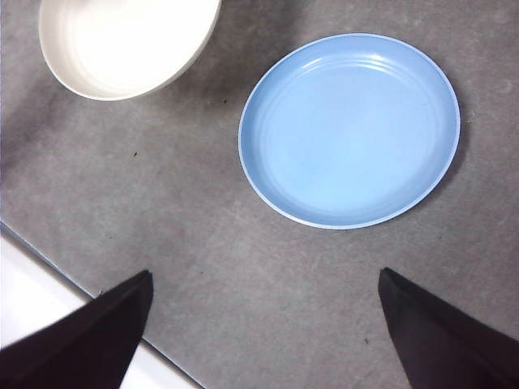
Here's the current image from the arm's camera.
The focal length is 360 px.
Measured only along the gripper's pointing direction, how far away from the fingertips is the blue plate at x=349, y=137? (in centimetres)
24.6 centimetres
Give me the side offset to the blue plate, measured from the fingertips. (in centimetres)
8.0 centimetres to the right
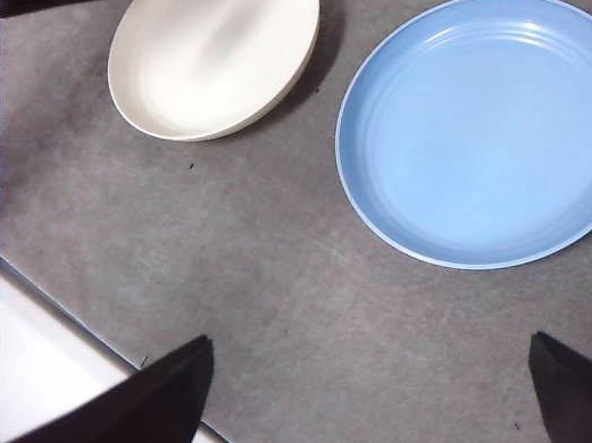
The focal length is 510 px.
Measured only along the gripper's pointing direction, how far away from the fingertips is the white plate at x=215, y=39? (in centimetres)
38.0 centimetres
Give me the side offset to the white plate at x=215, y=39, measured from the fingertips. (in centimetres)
13.8 centimetres to the left
